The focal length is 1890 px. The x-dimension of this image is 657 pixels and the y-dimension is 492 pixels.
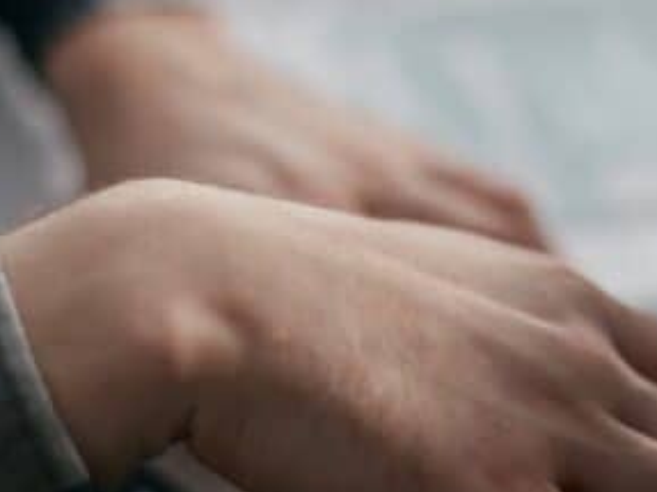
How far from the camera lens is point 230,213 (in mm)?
449

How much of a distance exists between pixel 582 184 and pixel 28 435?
14.3 inches

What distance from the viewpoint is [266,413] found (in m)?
0.43

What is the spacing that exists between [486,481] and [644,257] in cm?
27

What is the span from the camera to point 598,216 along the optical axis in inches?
28.0

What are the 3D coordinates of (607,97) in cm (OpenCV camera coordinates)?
(11, -6, 77)

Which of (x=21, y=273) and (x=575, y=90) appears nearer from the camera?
(x=21, y=273)

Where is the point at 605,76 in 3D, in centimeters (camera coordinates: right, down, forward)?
(11, -7, 78)

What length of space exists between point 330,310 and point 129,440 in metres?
0.06

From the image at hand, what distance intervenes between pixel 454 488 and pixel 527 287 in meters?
0.07

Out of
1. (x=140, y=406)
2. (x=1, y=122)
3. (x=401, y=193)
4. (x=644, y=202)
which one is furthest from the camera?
(x=1, y=122)

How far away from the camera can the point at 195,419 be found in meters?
0.43

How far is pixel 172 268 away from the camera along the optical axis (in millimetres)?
433

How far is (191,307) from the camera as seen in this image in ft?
1.41

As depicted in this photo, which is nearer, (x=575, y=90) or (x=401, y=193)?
(x=401, y=193)

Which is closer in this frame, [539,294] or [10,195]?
[539,294]

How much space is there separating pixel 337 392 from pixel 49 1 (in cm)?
34

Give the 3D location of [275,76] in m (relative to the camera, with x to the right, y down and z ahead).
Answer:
(-0.02, -0.06, 0.67)

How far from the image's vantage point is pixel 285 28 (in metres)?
0.80

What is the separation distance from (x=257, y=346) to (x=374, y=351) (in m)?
0.03

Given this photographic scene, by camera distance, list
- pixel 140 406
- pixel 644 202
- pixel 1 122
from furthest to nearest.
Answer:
1. pixel 1 122
2. pixel 644 202
3. pixel 140 406

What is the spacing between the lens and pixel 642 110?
76cm

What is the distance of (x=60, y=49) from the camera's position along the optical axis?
714mm
